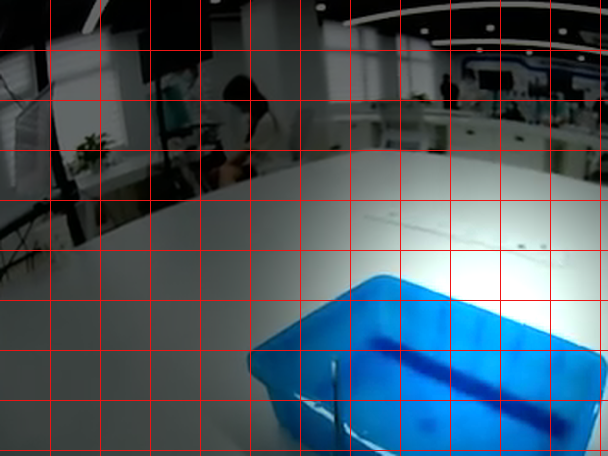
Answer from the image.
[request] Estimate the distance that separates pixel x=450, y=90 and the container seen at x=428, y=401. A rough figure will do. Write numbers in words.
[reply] five hundred seventy-eight centimetres
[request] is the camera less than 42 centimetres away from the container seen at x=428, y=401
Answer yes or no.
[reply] yes
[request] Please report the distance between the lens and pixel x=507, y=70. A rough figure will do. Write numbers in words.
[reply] four hundred forty-nine centimetres
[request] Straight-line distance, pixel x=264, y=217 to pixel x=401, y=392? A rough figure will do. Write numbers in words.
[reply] forty-three centimetres
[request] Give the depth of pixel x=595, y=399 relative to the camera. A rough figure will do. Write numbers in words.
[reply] eleven centimetres
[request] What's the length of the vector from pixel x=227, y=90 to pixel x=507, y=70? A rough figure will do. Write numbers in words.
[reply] four hundred fifty-seven centimetres
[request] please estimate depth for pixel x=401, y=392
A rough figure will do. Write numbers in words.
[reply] twenty centimetres
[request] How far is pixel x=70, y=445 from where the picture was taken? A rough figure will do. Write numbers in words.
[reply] eighteen centimetres
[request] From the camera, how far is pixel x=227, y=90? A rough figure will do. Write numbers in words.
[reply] two hundred seven centimetres
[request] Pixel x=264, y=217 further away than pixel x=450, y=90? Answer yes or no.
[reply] no
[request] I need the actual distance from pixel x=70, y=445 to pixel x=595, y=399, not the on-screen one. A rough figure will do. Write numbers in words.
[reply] thirty-three centimetres
